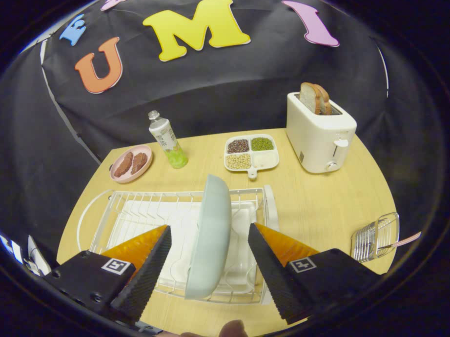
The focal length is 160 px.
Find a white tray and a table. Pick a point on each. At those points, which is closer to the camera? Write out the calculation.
White tray: pixel (251, 153), depth ≈ 47.5 cm
Table: pixel (324, 205), depth ≈ 30.0 cm
Comparison: 30.0 < 47.5
Answer: table
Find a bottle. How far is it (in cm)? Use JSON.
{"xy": [168, 139], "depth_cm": 42.4}
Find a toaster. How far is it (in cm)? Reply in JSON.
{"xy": [320, 132], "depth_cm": 27.8}
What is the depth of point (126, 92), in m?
0.54
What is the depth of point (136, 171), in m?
0.52
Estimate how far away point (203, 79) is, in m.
0.50
